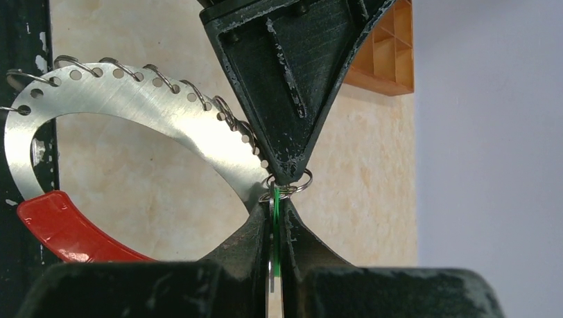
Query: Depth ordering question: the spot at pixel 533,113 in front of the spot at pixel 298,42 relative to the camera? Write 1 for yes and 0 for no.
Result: 0
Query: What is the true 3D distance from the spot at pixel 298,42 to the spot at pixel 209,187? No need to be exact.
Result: 210 millimeters.
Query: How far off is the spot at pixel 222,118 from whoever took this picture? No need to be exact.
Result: 150 millimeters.
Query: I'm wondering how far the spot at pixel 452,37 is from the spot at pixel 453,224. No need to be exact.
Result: 430 millimeters.
